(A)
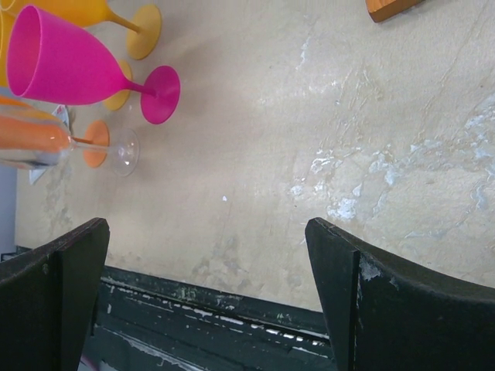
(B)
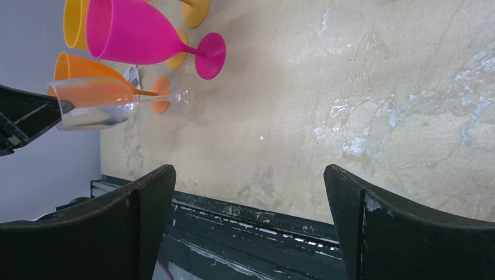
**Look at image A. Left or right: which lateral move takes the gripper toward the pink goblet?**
left

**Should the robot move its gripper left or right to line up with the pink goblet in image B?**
left

